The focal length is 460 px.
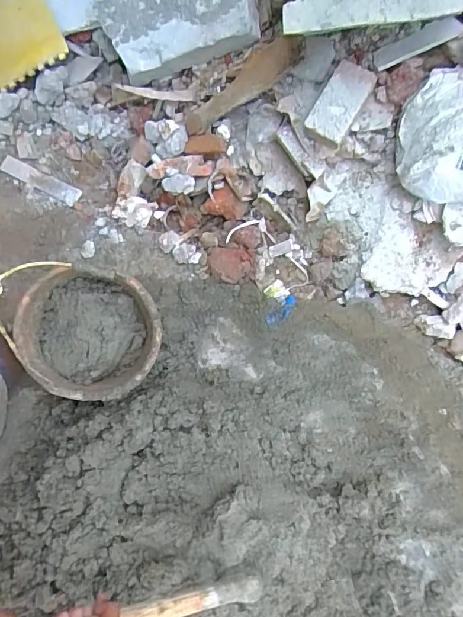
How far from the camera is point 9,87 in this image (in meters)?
1.13

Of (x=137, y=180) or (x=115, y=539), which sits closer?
(x=115, y=539)

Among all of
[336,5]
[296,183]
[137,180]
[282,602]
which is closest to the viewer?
[336,5]

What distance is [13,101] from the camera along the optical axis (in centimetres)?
113.6

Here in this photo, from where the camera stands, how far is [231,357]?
1.09 metres

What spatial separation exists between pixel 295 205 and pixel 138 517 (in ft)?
2.44

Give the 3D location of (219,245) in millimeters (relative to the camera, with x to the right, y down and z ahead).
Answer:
(-28, -154, 1111)

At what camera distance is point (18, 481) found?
949mm

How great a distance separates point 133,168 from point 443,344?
0.82m

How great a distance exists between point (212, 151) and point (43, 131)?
0.45m

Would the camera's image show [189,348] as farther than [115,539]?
Yes

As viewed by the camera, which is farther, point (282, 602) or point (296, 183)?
point (296, 183)

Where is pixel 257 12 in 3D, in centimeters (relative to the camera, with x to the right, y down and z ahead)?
(5.4, -60.7, 93.4)

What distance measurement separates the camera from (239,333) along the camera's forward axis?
1.09 m

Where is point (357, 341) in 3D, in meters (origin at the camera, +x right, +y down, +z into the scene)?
(0.291, 0.077, 1.048)

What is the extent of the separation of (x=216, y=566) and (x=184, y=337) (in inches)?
18.99

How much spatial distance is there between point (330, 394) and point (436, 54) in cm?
71.1

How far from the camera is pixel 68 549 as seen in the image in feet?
2.79

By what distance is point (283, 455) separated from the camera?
97.8 centimetres

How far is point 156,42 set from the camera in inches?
39.65

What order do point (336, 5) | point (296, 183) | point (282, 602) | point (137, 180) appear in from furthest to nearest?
point (137, 180), point (296, 183), point (282, 602), point (336, 5)

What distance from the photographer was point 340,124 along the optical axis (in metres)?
0.88

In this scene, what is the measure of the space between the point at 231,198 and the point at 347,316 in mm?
384
